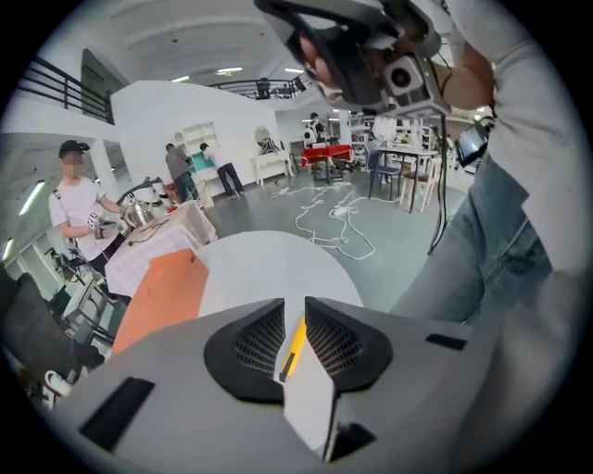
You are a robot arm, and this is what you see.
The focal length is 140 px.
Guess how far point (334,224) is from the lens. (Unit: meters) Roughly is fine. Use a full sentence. As far as I can tell, point (334,224) is 1.5 metres from the camera.
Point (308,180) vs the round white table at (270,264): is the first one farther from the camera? Yes
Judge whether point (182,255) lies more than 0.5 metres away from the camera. No
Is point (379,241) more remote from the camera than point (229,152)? No
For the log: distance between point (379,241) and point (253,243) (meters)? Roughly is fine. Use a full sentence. The direct distance between point (379,241) and point (253,243) works out to 1.2 metres.
